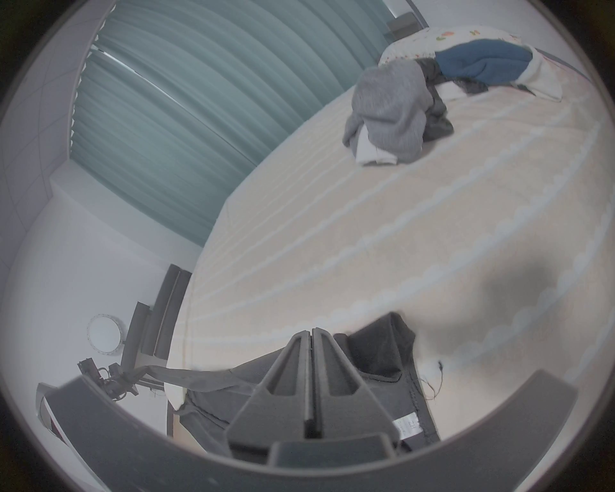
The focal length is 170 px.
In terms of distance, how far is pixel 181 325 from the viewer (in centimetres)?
61.4

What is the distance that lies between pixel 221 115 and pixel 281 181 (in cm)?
114.1

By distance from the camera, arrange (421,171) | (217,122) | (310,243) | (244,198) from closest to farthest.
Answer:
(421,171), (310,243), (244,198), (217,122)

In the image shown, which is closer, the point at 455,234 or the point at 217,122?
the point at 455,234

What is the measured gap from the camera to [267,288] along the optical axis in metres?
0.300

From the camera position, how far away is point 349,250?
0.217m

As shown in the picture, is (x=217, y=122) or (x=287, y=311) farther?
(x=217, y=122)

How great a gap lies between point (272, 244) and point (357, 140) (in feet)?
0.930

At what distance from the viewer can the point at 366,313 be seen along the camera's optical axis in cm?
16.2

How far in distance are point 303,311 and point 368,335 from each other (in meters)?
0.101

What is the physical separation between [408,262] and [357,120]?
30.4 cm

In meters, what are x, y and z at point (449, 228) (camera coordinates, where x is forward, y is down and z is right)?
(0.139, -0.019, 0.147)

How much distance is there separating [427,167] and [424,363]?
0.234m

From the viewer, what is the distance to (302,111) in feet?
3.510

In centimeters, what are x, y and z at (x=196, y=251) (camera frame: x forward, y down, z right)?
(220.7, 6.9, -166.8)

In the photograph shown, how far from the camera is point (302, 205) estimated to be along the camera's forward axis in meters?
0.361

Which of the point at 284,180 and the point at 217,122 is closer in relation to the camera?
the point at 284,180

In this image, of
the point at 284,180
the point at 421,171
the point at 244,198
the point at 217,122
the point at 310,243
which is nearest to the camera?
the point at 421,171

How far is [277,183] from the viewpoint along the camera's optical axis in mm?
564

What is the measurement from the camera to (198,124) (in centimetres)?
105.0

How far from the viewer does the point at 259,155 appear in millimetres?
1338

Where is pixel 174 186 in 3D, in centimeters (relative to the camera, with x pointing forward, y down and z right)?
(146.8, -66.8, -147.7)

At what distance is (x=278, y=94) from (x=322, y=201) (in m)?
1.257
